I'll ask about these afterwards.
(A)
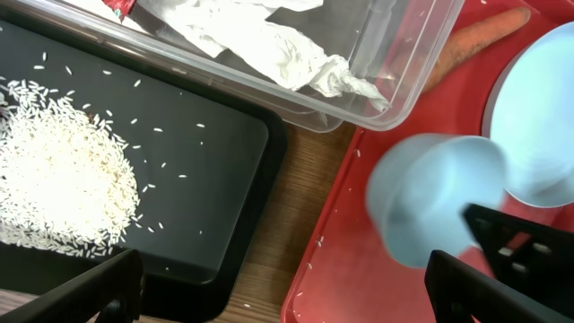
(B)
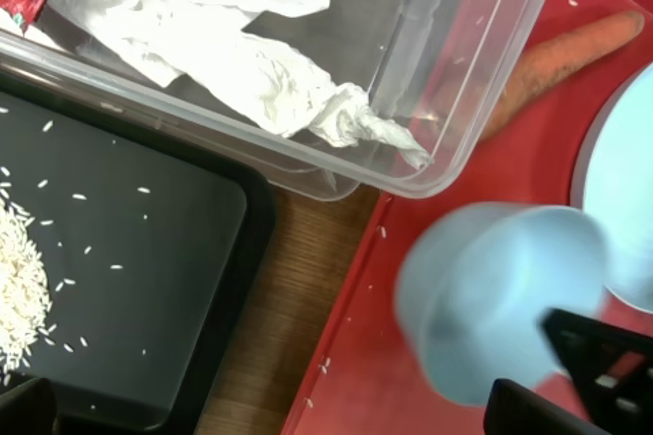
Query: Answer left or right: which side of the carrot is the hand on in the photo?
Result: left
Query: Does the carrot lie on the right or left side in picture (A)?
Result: right
